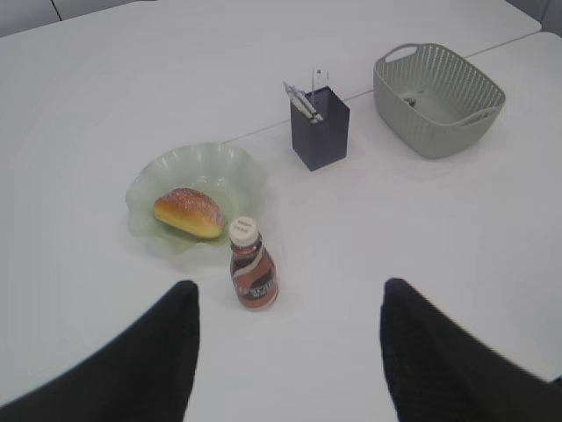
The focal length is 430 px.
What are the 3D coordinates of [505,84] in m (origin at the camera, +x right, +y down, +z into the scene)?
(0.434, -0.217, 0.845)

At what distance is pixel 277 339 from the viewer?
56.3cm

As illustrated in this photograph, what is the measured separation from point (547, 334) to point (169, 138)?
0.670 m

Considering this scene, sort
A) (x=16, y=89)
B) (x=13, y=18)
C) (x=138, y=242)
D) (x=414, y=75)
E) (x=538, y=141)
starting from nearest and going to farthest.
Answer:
(x=138, y=242), (x=538, y=141), (x=414, y=75), (x=16, y=89), (x=13, y=18)

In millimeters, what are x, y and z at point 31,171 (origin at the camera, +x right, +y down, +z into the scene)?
(-453, -45, 789)

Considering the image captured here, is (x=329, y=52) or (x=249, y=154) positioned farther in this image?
(x=329, y=52)

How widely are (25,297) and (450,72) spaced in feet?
2.584

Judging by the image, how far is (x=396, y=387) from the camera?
0.106 m

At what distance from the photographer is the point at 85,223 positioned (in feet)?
2.314

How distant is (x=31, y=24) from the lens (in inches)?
45.10

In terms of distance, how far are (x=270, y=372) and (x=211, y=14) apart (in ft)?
2.886

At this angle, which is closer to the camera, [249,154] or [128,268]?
[128,268]

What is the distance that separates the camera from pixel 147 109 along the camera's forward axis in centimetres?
87.5

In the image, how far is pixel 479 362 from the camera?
7.8 cm

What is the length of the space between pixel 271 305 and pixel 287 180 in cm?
22.6

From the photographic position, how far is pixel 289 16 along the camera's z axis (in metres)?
1.054

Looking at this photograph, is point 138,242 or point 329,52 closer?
point 138,242

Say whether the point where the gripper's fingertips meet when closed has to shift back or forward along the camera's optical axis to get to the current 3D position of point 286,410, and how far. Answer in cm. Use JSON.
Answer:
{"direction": "forward", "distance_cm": 39.0}

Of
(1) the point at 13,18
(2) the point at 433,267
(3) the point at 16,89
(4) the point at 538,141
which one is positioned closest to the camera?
(2) the point at 433,267

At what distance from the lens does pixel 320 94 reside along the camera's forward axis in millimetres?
709

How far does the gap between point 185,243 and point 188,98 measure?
0.372m

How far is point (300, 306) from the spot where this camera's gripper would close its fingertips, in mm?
484

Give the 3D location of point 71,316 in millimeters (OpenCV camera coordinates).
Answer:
(-291, 165, 605)

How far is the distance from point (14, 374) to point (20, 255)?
0.620 ft

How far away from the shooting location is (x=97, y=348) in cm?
57.3

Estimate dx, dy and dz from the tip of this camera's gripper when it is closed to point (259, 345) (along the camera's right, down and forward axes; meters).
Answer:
(-0.031, 0.160, 0.439)

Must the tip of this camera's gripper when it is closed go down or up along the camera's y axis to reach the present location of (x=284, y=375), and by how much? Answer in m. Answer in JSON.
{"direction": "down", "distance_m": 0.188}
